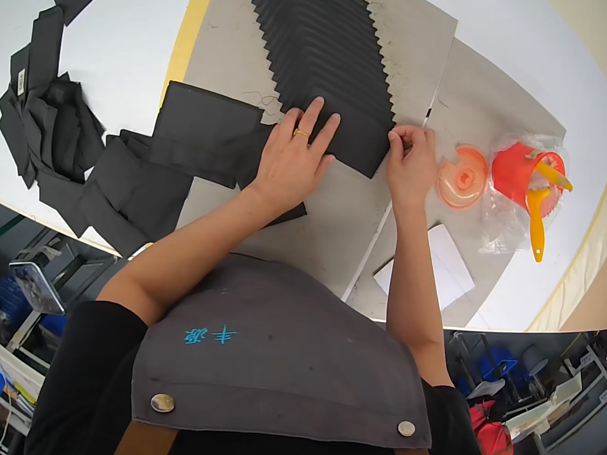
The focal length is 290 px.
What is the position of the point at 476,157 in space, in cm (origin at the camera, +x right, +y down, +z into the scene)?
(30.2, -11.7, 41.7)

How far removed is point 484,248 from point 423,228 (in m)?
0.19

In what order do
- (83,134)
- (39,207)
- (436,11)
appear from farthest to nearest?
1. (39,207)
2. (83,134)
3. (436,11)

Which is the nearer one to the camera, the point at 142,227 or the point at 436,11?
the point at 436,11

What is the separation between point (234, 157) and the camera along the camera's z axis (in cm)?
39.7

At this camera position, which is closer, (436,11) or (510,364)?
(436,11)

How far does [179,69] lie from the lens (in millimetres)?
336

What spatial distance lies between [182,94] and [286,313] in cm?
33.3

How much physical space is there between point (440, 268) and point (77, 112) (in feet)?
2.36

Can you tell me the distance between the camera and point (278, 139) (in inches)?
13.74

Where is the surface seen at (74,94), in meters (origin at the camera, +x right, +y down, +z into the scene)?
(-0.377, -0.218, 0.314)

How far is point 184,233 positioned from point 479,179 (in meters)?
0.48

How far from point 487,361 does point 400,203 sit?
2.28 meters

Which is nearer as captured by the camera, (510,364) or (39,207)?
(39,207)

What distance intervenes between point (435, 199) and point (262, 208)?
0.30 meters

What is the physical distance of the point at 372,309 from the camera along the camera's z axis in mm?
546

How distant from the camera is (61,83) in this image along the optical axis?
301mm

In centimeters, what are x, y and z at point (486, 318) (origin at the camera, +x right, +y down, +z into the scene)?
(48.9, 24.6, 61.7)

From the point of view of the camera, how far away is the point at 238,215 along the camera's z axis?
331mm

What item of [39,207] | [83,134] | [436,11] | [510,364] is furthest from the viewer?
[510,364]

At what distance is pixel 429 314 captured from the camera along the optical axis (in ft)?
1.15

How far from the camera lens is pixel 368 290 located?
1.723 ft

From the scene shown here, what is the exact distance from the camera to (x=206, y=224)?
31.6 centimetres
